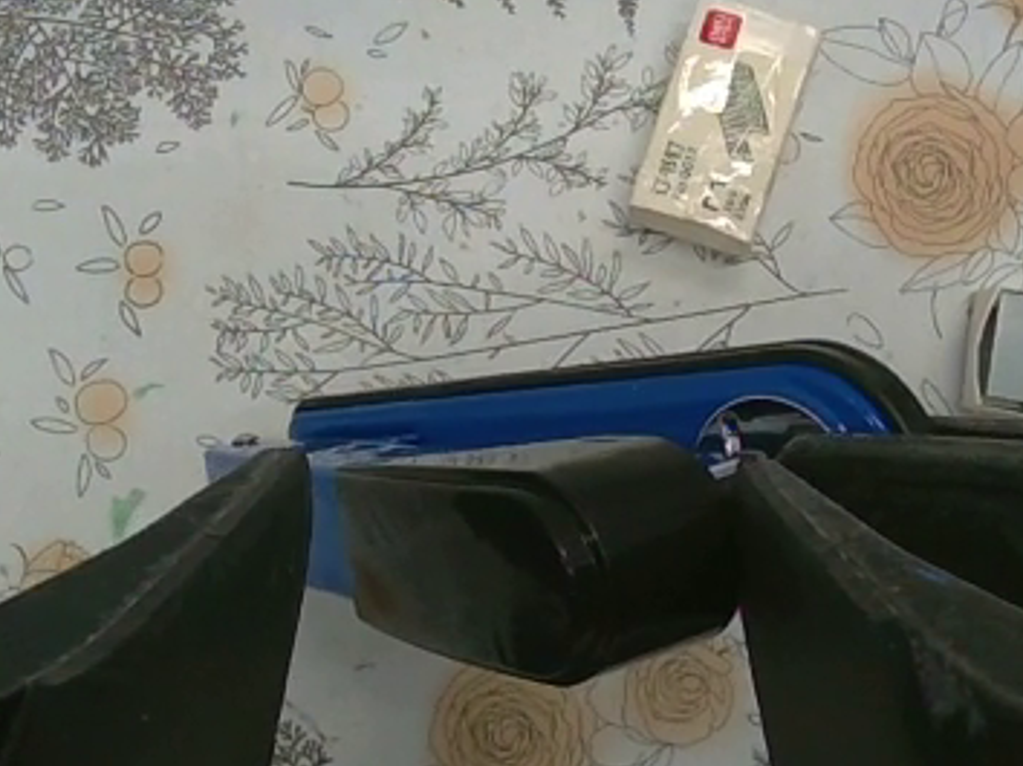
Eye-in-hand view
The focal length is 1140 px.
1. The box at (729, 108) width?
About 0.029 m
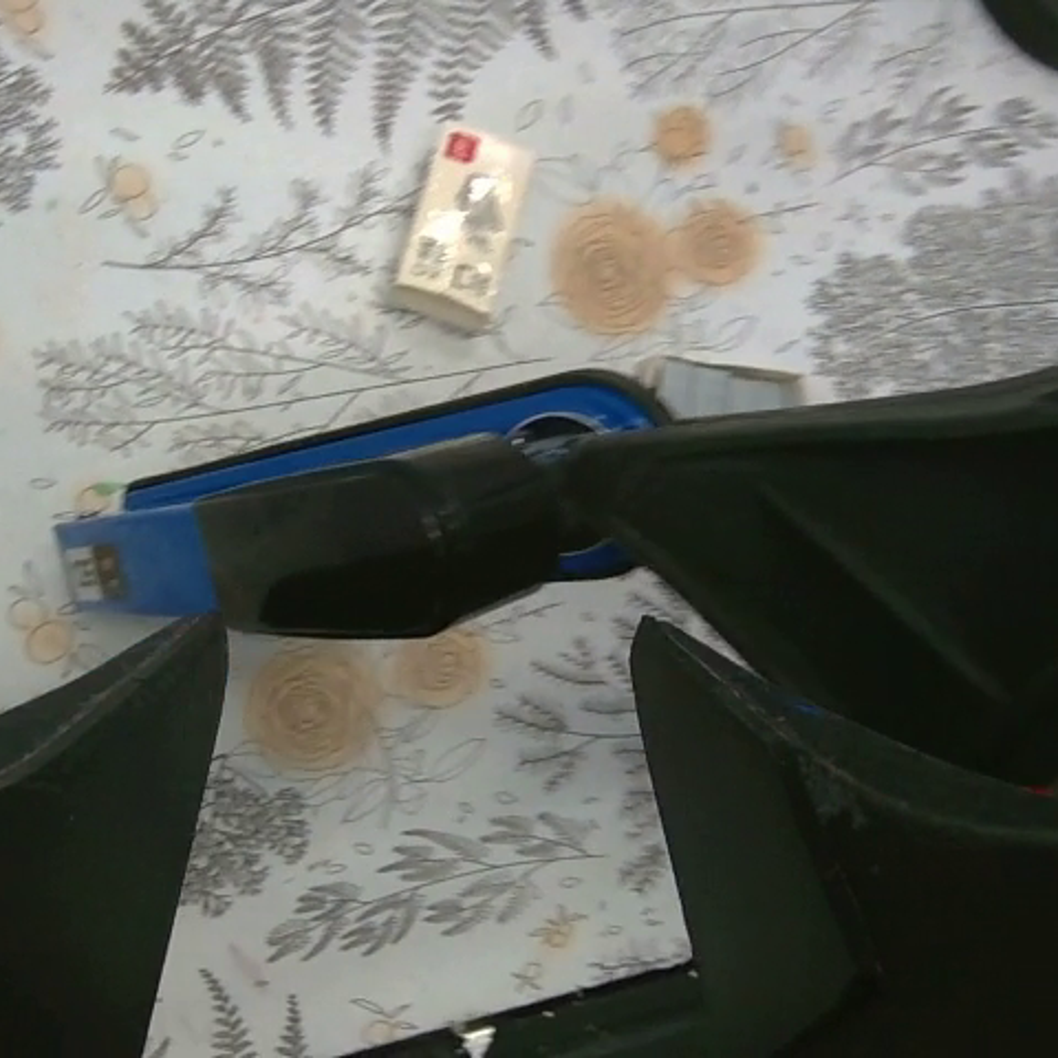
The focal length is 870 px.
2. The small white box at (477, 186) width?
About 0.029 m
